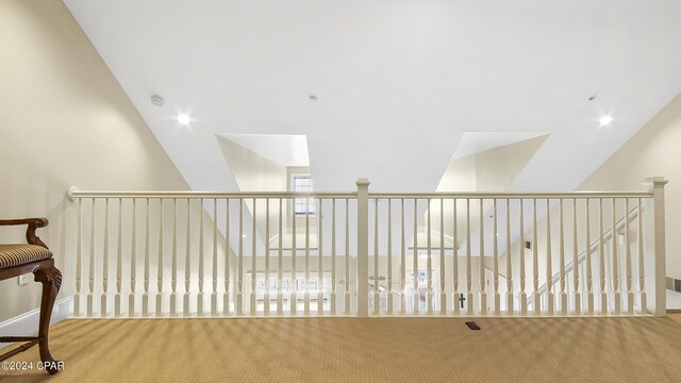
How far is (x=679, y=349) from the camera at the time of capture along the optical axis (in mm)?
1891

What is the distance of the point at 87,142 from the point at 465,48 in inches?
136

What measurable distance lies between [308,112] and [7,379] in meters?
2.96

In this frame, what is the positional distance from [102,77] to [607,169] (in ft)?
19.4

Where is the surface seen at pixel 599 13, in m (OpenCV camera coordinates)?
(2.17, -1.49, 2.68)

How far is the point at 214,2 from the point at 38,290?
8.37 ft

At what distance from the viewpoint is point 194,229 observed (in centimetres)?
521

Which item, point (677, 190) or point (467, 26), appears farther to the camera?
point (677, 190)

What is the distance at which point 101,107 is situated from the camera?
2973 millimetres

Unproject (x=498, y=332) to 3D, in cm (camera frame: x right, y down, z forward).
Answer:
(104, 93, 212)

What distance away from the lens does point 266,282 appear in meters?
2.46

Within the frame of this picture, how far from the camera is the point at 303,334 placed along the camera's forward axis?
2.09 m

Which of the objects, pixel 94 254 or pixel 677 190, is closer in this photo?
pixel 94 254

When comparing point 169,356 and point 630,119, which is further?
point 630,119

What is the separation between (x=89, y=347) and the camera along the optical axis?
6.31 ft

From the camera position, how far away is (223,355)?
182 cm

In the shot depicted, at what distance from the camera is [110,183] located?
309 centimetres

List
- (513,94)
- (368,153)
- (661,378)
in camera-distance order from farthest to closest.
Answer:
(368,153) → (513,94) → (661,378)

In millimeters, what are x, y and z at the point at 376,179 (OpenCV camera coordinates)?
(510, -175, 4586)

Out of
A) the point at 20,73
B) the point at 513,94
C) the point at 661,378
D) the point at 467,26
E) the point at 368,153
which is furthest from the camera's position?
the point at 368,153

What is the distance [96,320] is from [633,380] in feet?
10.8

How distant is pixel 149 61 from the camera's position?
9.98 ft

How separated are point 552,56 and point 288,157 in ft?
13.4
